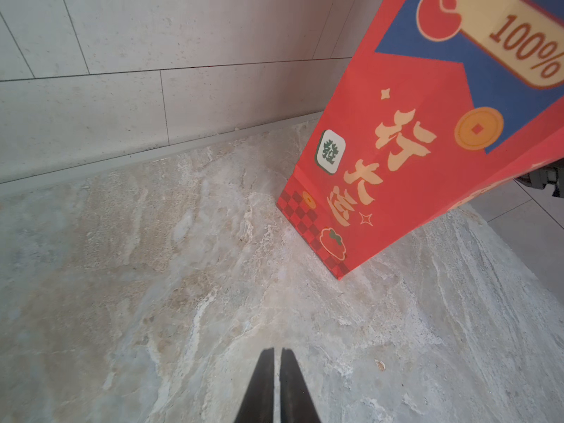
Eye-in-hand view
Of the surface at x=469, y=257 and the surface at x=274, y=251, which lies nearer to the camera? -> the surface at x=274, y=251
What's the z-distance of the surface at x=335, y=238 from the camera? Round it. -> 24 centimeters
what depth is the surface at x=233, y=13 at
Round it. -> 25 centimeters
